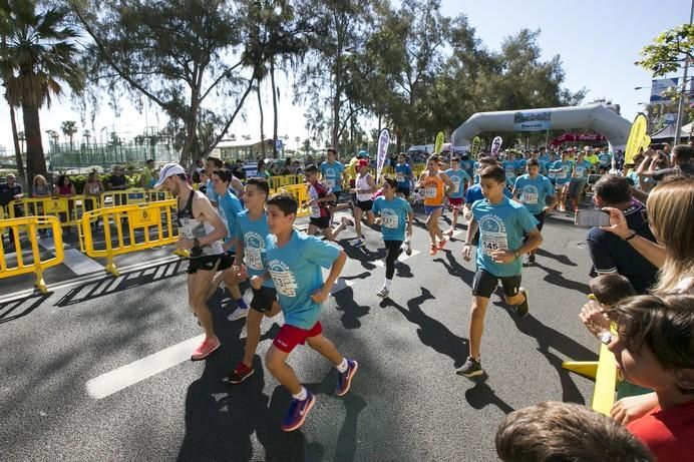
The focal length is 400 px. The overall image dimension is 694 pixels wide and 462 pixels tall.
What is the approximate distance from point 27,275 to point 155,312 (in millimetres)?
3322

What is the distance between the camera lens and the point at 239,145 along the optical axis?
4406 centimetres

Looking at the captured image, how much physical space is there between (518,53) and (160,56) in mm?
45397

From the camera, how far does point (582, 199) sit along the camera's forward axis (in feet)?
56.0

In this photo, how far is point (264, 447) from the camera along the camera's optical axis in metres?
2.80

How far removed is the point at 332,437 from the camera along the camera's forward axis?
289 centimetres

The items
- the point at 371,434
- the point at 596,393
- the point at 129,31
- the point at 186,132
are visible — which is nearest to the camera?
the point at 596,393

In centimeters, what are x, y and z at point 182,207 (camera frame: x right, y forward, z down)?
(-162, 393, -23)

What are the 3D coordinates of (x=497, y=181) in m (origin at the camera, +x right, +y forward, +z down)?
(1.42, 3.76, -0.46)

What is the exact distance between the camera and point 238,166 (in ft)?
57.6

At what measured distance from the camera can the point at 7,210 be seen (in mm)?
10109

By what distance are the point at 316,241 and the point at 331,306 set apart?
2.56 meters

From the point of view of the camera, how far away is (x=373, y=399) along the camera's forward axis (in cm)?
334

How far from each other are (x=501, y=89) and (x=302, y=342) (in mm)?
46027

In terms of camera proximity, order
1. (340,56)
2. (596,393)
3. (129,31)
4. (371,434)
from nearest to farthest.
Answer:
(596,393), (371,434), (129,31), (340,56)

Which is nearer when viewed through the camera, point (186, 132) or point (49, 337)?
point (49, 337)

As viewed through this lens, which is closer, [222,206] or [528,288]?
[222,206]

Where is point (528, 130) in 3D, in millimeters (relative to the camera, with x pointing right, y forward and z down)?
(11642, 25734, -6450)

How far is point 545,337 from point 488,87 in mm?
42923

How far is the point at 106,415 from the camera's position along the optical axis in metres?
3.15

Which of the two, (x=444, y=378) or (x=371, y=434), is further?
(x=444, y=378)

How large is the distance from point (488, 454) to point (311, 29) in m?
25.4

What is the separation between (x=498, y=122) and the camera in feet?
88.5
